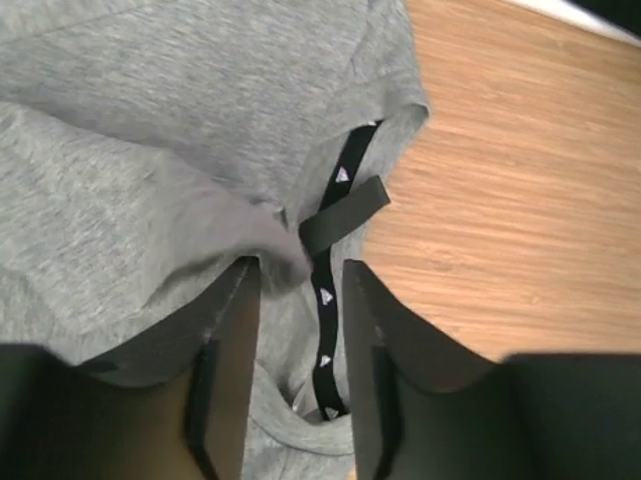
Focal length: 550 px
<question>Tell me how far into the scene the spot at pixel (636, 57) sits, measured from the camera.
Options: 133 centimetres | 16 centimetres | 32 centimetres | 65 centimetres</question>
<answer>32 centimetres</answer>
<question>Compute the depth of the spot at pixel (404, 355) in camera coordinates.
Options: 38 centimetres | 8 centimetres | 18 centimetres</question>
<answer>8 centimetres</answer>
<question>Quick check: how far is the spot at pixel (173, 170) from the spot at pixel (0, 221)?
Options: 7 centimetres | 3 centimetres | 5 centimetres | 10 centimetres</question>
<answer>7 centimetres</answer>
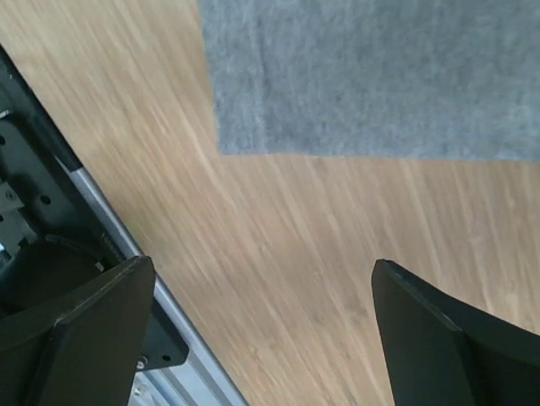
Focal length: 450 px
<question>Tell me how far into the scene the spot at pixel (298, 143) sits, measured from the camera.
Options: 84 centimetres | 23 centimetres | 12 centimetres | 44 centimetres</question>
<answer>23 centimetres</answer>
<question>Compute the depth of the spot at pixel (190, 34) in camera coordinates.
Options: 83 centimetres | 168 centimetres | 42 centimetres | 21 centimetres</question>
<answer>21 centimetres</answer>
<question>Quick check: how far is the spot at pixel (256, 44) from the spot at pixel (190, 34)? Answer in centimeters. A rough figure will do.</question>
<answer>3 centimetres</answer>
